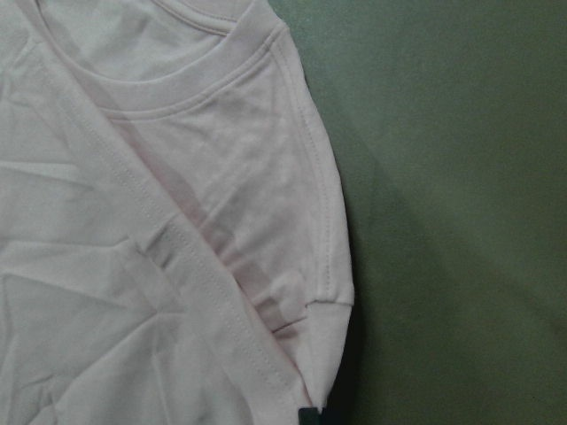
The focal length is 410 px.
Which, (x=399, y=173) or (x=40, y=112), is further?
(x=40, y=112)

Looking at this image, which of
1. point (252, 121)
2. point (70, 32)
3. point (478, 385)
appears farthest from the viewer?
point (70, 32)

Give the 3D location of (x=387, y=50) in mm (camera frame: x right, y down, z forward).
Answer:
(48, -75, 192)

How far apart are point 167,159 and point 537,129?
17.1 cm

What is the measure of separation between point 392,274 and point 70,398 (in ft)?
0.552

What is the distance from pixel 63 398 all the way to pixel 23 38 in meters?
0.193

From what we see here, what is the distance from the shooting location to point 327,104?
0.641 feet

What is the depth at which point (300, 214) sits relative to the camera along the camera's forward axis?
0.192 meters

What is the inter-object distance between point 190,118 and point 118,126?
4.0 centimetres

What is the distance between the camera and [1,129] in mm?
225

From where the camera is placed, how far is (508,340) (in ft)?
0.563

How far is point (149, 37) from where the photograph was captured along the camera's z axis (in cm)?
21.5

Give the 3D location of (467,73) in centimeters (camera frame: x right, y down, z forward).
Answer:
(8.2, -6.2, 18.5)

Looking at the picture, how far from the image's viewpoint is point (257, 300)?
191 mm

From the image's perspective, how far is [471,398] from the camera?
17.2 centimetres

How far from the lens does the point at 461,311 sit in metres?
0.176

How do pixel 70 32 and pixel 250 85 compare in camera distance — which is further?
pixel 70 32

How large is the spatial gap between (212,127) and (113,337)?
0.114 m

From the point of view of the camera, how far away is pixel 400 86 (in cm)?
19.0

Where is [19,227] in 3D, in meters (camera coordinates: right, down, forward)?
(-0.141, 0.008, 0.217)

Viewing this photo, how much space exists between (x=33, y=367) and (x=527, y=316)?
236 millimetres

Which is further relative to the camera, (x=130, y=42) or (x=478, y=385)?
(x=130, y=42)

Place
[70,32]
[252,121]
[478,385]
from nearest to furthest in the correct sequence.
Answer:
1. [478,385]
2. [252,121]
3. [70,32]
